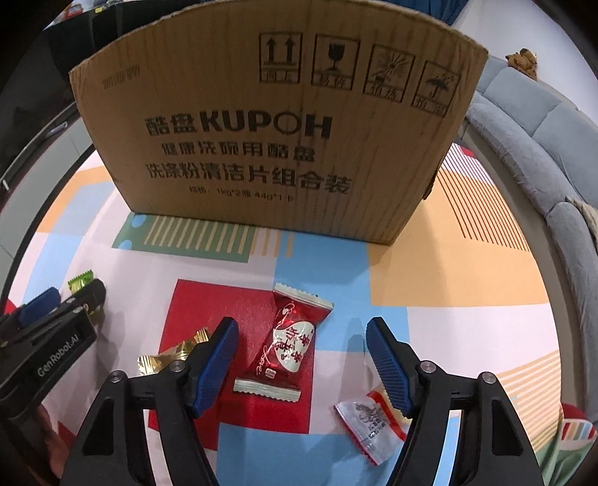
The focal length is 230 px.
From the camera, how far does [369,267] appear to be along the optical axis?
15.7cm

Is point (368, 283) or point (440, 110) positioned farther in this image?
point (368, 283)

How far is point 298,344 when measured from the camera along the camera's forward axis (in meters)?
0.109

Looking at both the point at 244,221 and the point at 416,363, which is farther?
the point at 244,221

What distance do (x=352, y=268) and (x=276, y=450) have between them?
12.5cm

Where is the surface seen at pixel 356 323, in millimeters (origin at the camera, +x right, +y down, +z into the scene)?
(33, 40, 135)

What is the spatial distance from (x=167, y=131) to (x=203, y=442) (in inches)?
6.85

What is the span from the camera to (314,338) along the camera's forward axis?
128 mm

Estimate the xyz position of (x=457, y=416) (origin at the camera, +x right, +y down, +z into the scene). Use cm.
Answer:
(10.3, 10.5, 9.9)

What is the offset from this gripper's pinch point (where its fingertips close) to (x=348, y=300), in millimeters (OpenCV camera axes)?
(28, -9, 13)

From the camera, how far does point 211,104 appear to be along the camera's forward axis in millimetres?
84

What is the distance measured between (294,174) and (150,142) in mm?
91

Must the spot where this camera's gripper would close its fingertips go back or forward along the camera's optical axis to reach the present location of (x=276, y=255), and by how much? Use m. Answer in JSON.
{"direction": "forward", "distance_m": 0.029}

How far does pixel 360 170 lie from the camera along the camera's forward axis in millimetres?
110

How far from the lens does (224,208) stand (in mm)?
153

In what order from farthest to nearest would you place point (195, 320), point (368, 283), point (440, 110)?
point (368, 283), point (195, 320), point (440, 110)

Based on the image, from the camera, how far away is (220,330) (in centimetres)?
10.2

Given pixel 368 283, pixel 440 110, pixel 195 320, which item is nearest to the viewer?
pixel 440 110

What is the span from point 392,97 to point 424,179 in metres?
0.051

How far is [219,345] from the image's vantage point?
0.092 meters

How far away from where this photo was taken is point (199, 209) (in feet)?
0.513

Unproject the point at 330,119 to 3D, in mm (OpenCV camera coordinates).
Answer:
(12, -61, 87)

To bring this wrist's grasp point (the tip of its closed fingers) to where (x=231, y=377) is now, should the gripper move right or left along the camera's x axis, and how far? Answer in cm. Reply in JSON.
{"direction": "left", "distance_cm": 4.1}

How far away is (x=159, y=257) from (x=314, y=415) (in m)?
0.151

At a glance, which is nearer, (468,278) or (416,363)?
(416,363)

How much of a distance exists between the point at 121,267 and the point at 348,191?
17.8 cm

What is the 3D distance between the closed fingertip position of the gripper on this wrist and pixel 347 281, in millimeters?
41
